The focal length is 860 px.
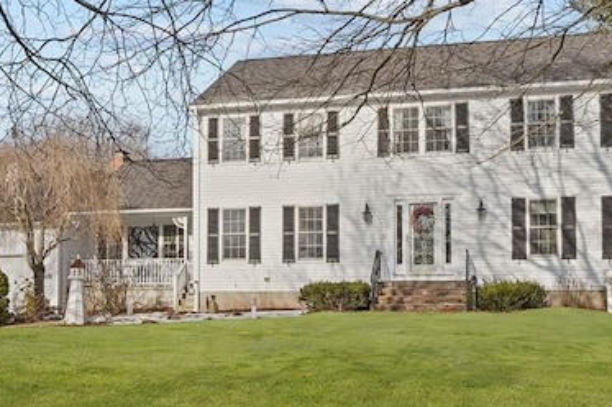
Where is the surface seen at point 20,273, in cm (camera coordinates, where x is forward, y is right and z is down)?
(2576, -866, 212)

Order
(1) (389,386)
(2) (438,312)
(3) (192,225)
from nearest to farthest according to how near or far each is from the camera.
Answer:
1. (1) (389,386)
2. (2) (438,312)
3. (3) (192,225)

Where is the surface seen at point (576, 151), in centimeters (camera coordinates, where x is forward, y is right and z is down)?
(2178, 683, -130)

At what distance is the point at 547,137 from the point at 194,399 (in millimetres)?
15630

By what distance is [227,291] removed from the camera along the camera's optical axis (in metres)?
23.5

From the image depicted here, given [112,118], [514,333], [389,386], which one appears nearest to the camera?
[112,118]

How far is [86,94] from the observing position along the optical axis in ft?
16.1

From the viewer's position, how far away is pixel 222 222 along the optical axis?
23847 mm

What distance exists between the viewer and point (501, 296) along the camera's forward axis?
2029 cm

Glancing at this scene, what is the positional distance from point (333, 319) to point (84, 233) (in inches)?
410

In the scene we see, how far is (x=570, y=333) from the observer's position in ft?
46.3

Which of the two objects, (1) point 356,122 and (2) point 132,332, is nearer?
(2) point 132,332

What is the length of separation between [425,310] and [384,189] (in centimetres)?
380

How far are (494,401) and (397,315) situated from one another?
1033 centimetres

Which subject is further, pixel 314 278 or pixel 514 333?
pixel 314 278

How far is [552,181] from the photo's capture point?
21788 mm

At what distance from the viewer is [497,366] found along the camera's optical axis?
1019 centimetres

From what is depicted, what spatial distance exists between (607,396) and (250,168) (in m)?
15.9

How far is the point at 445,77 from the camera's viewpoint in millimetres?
21399

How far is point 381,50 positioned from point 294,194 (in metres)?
17.0

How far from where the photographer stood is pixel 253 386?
9.00 meters

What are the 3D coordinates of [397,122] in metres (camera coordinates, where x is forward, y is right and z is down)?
(22.57, 2.41, -2.12)

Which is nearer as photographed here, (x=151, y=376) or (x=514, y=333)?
(x=151, y=376)
